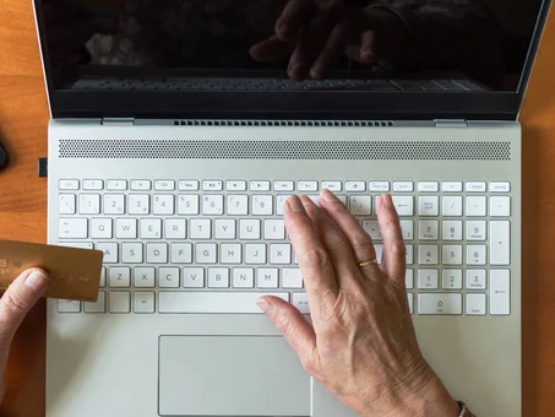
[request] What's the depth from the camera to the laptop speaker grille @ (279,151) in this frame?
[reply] 65.8 centimeters
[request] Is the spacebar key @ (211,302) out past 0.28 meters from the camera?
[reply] yes
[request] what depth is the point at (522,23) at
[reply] 61.3 centimeters
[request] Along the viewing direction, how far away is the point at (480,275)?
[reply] 65.1 centimeters
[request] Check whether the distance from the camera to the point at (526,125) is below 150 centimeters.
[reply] yes
